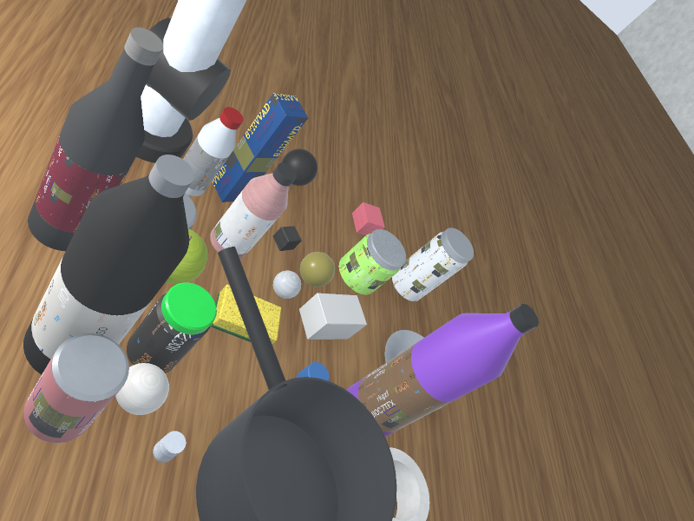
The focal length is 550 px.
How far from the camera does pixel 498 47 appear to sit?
2399 millimetres

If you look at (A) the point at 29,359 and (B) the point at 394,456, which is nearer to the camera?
(A) the point at 29,359

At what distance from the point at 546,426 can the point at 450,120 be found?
36.57 inches

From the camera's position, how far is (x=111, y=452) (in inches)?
22.90

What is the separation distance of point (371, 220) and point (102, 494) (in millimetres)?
646

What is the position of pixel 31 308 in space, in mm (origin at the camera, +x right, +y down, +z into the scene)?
(-352, 54, 613)

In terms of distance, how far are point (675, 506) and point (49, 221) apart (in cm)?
134.0

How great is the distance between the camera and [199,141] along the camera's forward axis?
78.4 cm

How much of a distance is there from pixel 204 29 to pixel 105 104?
0.679ft

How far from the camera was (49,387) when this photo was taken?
487 millimetres

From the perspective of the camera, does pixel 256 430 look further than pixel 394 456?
No

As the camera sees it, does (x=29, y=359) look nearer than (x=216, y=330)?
Yes

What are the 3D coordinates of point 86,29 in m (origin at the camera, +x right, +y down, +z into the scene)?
(-0.431, -0.381, 0.908)

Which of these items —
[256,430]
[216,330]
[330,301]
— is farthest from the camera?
[330,301]

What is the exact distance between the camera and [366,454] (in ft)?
2.24

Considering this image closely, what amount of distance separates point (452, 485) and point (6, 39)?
0.94 m

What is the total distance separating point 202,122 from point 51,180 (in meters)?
0.40

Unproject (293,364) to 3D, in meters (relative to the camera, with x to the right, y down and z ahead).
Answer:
(-0.077, 0.149, 0.790)

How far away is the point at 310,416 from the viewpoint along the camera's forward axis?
712mm

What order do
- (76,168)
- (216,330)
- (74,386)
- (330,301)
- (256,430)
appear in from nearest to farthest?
1. (74,386)
2. (76,168)
3. (256,430)
4. (216,330)
5. (330,301)

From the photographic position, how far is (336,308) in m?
0.83

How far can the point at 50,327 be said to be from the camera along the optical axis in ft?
1.73

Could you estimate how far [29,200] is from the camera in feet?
2.24
